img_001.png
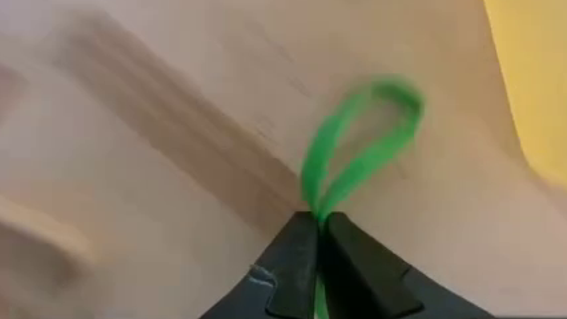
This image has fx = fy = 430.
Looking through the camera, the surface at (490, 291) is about fourteen centimetres away.
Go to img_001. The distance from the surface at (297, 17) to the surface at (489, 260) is nine centimetres.
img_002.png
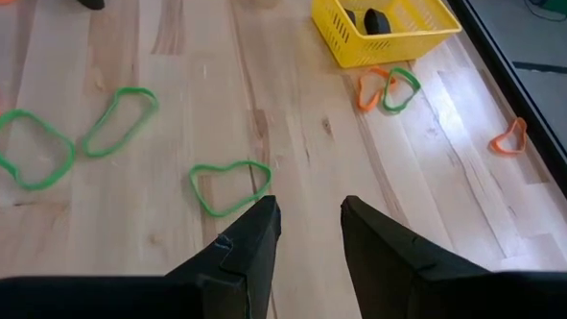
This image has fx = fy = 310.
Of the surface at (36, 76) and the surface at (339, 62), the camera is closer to the surface at (36, 76).
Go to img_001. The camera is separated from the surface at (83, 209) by twelve centimetres.
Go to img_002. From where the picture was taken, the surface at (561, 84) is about two hundred seventeen centimetres away.
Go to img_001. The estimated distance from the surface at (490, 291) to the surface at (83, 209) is twelve centimetres.
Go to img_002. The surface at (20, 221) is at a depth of twenty-one centimetres.
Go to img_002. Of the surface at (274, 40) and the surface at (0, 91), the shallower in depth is the surface at (0, 91).
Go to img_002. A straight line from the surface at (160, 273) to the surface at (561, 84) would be two hundred ninety-one centimetres long.
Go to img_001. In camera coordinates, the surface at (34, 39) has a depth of eleven centimetres.
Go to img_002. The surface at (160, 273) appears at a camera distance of twenty-one centimetres.
